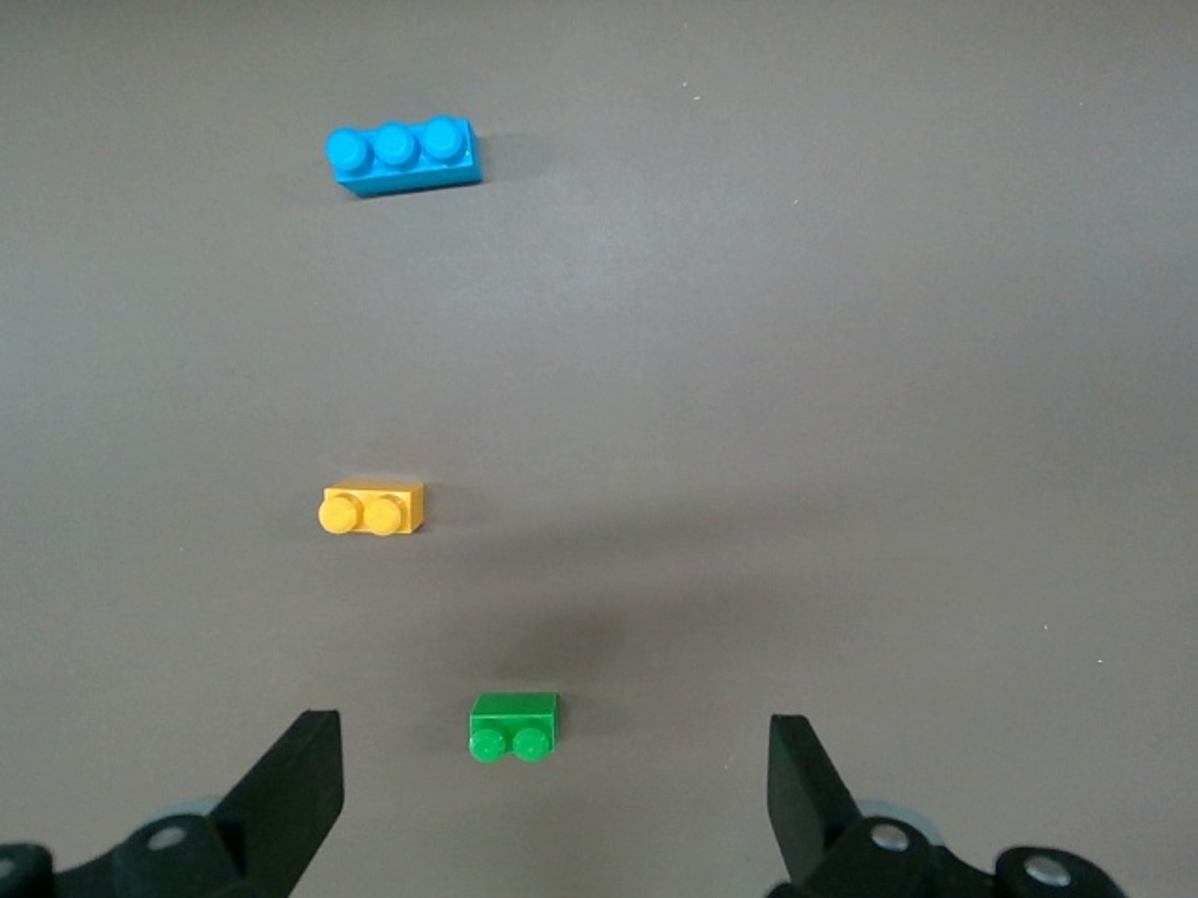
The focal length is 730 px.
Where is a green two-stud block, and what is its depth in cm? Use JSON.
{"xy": [510, 721], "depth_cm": 53.6}
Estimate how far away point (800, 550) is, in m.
0.559
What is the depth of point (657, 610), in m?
0.566
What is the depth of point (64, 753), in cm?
58.3
